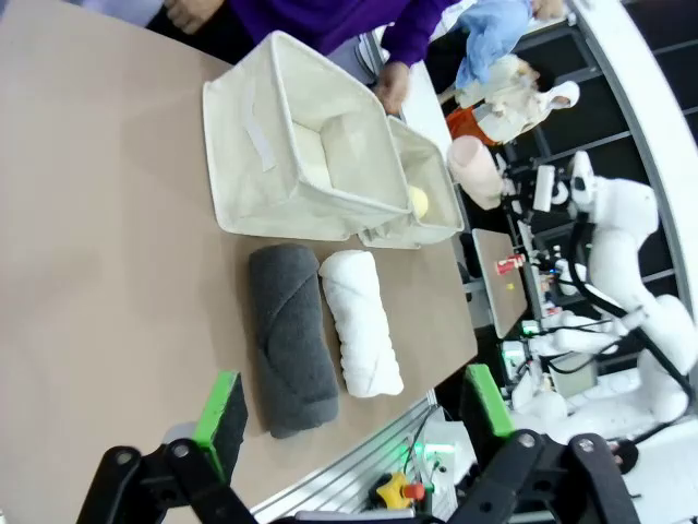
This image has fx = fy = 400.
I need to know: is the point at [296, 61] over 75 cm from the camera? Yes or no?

No.

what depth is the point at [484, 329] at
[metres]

2.146 m.

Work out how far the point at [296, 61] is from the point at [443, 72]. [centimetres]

184.7 cm.

